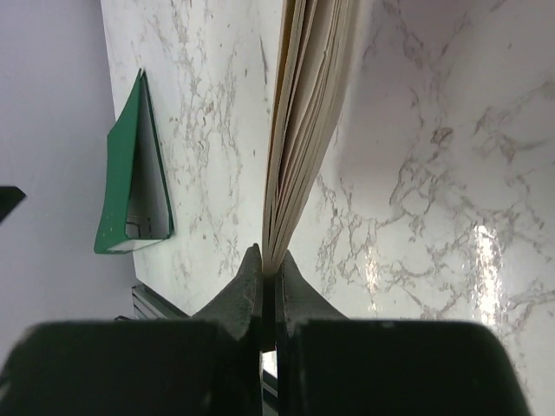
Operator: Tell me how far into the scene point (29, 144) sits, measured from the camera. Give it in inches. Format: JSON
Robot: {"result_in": 28.3}
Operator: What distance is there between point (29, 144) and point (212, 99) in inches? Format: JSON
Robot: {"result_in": 22.2}
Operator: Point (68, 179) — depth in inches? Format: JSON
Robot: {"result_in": 30.1}
